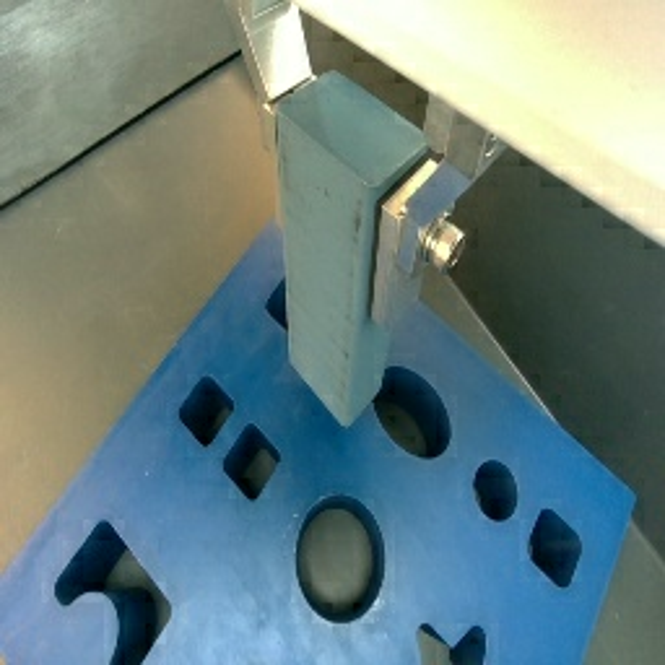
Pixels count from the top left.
Who is nearer to the camera, the surface at [162, 201] or the surface at [414, 175]?
Answer:
surface at [414, 175]
Who is nearer to the camera, the surface at [502, 157] or the surface at [102, 297]?
Answer:
surface at [502, 157]
Who is nearer to the camera, the surface at [616, 170] or the surface at [125, 427]?
Answer:
surface at [616, 170]
